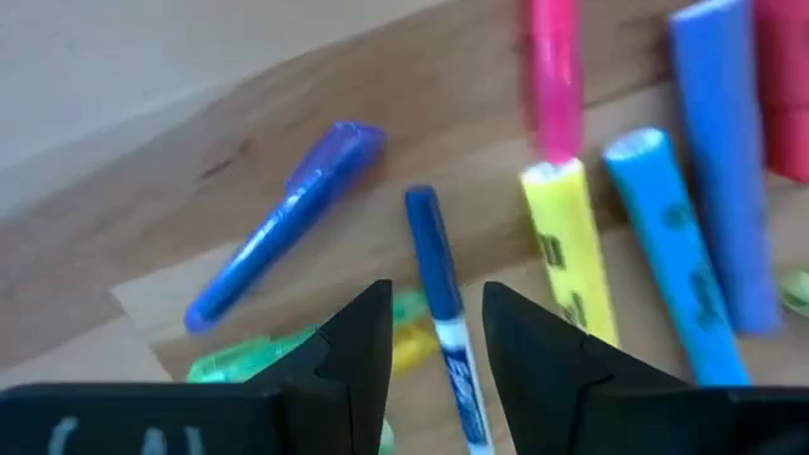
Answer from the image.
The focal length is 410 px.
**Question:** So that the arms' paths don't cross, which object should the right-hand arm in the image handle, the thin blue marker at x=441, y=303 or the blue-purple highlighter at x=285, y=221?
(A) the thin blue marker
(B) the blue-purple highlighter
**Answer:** A

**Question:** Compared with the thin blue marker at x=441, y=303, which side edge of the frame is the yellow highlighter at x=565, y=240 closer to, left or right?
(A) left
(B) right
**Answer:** B

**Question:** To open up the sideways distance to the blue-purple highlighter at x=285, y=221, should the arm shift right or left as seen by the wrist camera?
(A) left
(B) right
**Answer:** B

